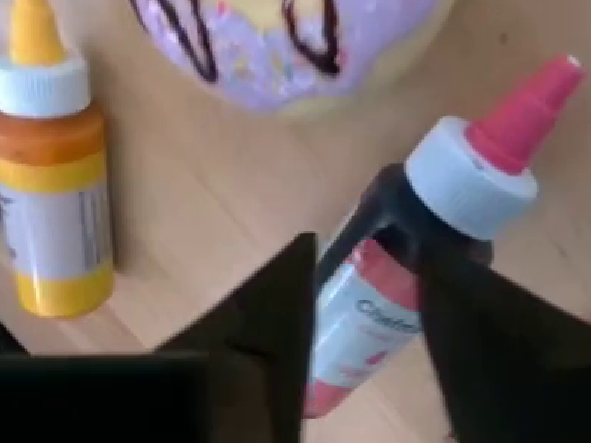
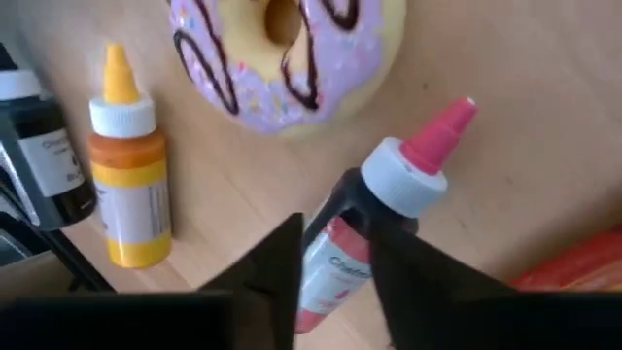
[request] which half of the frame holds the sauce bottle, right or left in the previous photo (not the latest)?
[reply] left
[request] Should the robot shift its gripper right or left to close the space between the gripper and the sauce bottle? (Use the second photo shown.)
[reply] left
